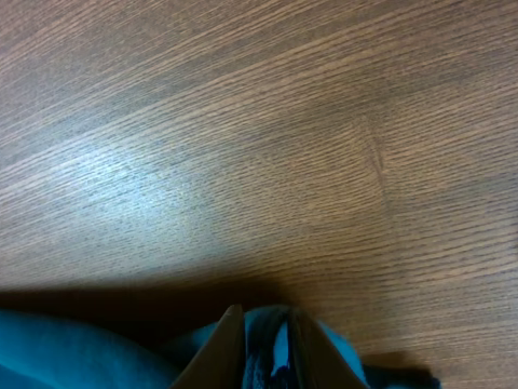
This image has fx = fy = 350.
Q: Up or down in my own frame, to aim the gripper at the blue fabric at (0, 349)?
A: Down.
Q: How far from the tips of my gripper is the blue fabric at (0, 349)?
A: 25 centimeters.
